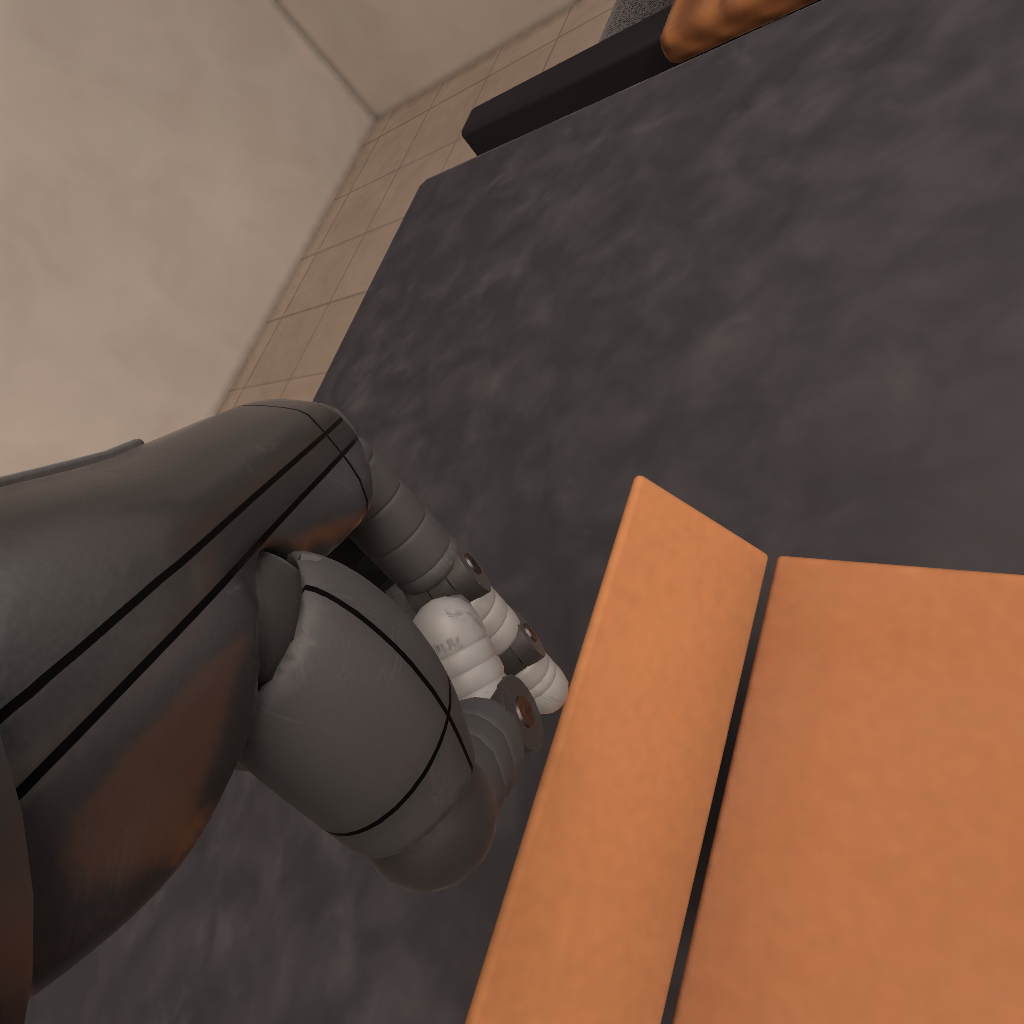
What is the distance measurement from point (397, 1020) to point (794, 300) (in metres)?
0.429

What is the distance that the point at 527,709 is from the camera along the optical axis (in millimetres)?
122

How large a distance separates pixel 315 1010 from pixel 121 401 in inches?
118.83

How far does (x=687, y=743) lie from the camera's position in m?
0.200

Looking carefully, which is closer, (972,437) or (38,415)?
(972,437)

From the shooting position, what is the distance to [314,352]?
9.170 feet

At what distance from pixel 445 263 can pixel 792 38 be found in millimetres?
337

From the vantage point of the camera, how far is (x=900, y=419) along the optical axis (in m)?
0.316

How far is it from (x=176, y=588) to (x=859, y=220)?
431mm

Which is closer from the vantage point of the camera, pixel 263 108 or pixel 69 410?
pixel 69 410

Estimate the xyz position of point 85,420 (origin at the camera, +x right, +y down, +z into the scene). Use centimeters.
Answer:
(-173.3, -37.2, 275.5)

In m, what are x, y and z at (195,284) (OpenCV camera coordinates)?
(-1.429, -1.027, 3.060)

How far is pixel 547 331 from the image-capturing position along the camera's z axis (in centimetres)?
51.5

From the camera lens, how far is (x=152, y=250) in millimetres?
2922

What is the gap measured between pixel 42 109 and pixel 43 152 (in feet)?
0.532

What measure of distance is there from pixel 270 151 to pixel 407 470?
3.435 metres

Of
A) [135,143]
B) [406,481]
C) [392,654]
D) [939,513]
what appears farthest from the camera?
[135,143]

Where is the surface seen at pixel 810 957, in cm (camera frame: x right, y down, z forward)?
(7.5, 11.2, 17.0)

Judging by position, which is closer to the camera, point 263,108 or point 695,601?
point 695,601

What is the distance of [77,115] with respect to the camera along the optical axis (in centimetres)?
270.0

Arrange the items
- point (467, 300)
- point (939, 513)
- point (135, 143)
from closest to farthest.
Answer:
1. point (939, 513)
2. point (467, 300)
3. point (135, 143)

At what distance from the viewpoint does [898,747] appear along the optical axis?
0.589ft

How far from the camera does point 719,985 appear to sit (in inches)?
7.05
